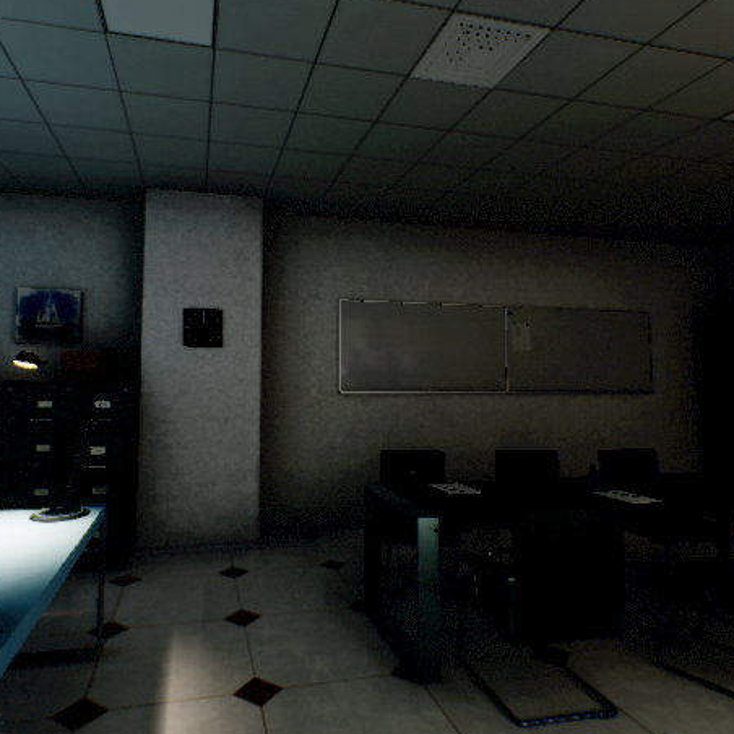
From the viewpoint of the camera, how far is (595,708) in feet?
7.98

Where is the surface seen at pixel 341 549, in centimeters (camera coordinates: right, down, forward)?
(-23, 151, 441)

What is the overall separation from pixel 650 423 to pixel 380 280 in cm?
347

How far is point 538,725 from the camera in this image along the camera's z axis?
229 cm

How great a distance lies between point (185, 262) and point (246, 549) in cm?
245

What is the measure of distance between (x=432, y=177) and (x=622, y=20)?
185cm

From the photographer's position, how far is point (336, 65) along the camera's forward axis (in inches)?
101

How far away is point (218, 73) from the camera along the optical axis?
258cm

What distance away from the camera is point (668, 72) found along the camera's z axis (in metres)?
2.80

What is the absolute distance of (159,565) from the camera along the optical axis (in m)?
3.86

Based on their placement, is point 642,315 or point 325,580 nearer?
point 325,580

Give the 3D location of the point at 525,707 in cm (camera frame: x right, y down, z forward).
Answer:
(66, 146, 241)

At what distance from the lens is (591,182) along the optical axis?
4.33 metres

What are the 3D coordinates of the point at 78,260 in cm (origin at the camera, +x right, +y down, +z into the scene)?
(-254, -94, 428)

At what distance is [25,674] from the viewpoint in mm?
2387

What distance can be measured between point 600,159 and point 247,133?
253 cm

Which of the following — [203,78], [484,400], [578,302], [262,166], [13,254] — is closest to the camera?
[203,78]

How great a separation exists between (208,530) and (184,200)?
2.76m

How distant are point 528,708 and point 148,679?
171 cm

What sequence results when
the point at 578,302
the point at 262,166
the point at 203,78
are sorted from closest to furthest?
the point at 203,78 < the point at 262,166 < the point at 578,302

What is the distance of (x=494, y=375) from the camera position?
555 centimetres

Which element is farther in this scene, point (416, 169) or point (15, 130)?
point (416, 169)

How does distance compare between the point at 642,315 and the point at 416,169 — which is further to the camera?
the point at 642,315
